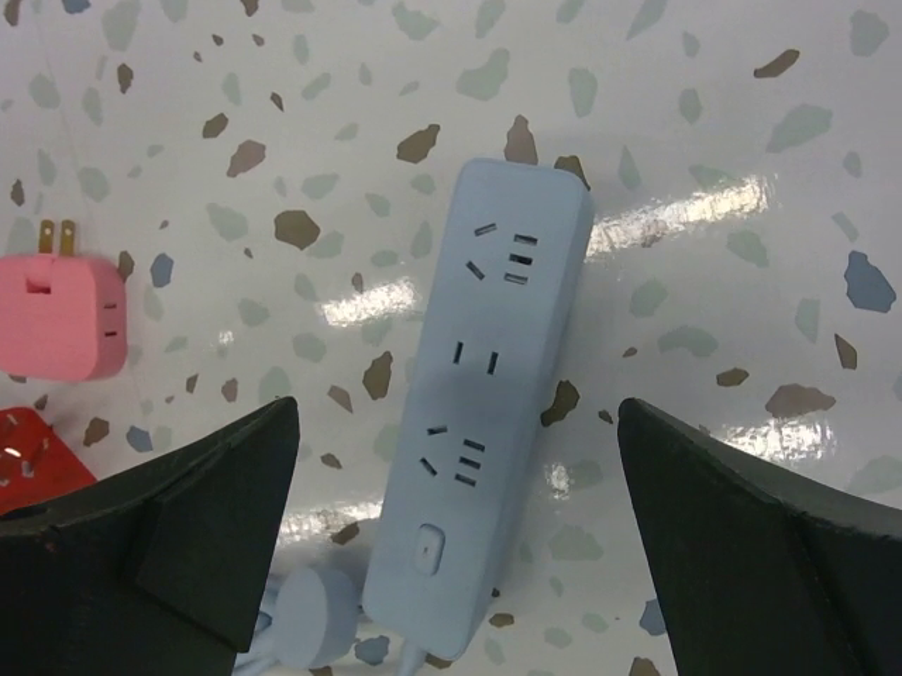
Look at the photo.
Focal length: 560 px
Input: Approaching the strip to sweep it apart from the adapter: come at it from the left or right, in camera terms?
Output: Left
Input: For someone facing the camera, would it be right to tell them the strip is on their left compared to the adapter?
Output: Yes
